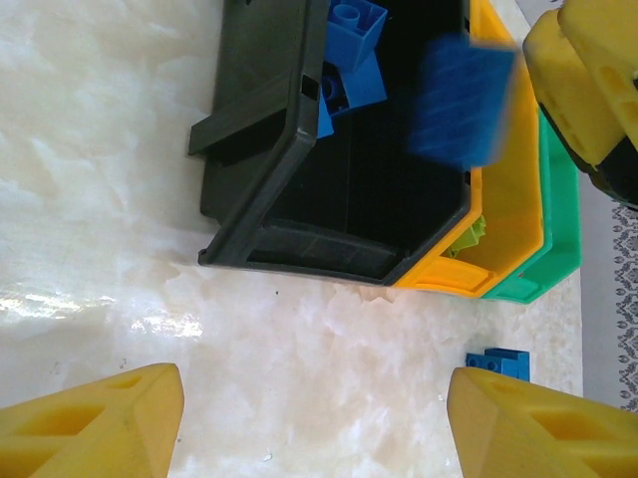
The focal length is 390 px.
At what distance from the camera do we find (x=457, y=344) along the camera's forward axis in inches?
13.72

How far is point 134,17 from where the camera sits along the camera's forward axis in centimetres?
16.6

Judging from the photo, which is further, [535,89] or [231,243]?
[535,89]

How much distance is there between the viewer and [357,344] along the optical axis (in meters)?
0.25

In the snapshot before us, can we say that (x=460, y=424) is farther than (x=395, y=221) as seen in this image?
No

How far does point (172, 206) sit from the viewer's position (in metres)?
0.17

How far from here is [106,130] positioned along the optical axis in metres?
0.15

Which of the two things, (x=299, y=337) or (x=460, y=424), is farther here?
(x=299, y=337)

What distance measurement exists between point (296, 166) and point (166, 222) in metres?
0.07

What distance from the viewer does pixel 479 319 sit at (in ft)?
1.26

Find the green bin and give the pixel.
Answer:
(558,229)

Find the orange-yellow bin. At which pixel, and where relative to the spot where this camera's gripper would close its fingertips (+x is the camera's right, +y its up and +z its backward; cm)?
(503,199), offset (14.6, 6.7, -20.6)

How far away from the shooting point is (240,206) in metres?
0.14

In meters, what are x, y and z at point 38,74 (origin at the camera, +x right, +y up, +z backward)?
(-0.099, 0.061, -0.140)

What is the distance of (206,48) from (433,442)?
0.32 m

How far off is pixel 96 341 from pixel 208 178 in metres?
0.08

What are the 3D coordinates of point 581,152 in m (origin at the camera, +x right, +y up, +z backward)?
(0.117, 0.039, -0.169)

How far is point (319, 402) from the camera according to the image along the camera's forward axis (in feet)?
0.74

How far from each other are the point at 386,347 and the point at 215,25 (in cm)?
22.3

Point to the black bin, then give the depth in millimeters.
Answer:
[289, 239], 166 millimeters
